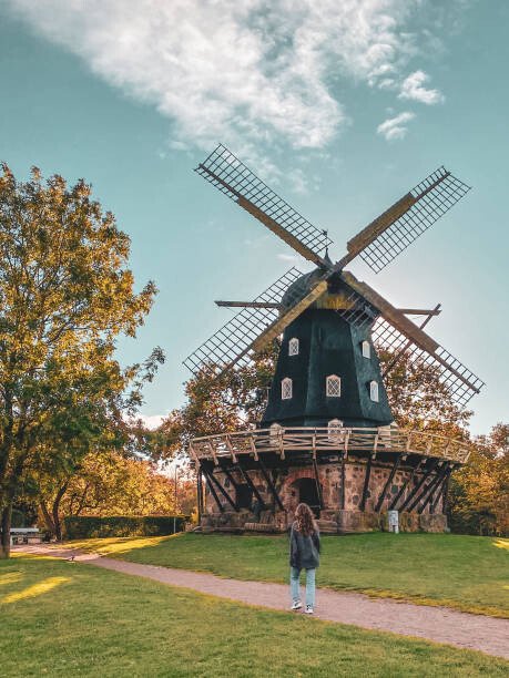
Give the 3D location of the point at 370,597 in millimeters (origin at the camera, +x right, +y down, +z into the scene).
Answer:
(2413, 5366, 13148)

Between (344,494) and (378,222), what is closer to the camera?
(344,494)

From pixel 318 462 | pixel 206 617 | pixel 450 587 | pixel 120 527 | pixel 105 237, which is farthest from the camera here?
pixel 120 527

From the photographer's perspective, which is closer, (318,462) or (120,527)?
(318,462)

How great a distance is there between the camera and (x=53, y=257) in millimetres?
22281

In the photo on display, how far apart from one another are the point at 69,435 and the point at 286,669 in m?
14.3

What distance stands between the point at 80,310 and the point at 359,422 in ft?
45.7

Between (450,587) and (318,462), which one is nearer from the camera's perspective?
(450,587)

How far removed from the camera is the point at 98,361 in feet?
72.7

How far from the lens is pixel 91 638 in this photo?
9.23 m

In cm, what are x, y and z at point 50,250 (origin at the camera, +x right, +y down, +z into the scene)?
(-719, -311, 2236)

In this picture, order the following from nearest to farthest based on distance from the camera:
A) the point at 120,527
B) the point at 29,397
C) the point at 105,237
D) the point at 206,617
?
the point at 206,617 → the point at 29,397 → the point at 105,237 → the point at 120,527

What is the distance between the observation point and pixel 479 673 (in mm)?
7039

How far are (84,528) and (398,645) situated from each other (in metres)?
33.1

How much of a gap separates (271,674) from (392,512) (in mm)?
20796

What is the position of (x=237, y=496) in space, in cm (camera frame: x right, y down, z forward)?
(-82, 778, 3122)

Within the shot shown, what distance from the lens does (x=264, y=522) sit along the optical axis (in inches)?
1110

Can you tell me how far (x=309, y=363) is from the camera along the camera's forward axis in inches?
1192

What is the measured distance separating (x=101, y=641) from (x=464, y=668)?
4947 mm

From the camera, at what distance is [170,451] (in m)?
40.0

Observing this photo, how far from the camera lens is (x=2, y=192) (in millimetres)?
22469

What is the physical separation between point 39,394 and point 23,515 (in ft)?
97.3

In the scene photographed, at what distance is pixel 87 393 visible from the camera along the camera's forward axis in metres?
20.8
